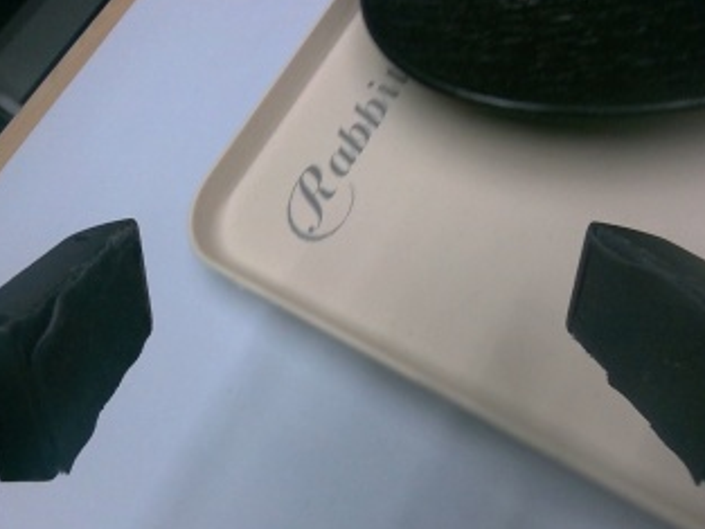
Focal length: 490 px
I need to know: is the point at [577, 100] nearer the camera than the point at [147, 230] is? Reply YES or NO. YES
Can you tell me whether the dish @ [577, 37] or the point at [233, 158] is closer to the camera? the dish @ [577, 37]
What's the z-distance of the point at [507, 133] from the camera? 18.1 cm
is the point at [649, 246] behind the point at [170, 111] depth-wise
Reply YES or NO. NO
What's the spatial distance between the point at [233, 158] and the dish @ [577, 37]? 14.8 cm
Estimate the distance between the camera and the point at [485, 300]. 15.6 cm
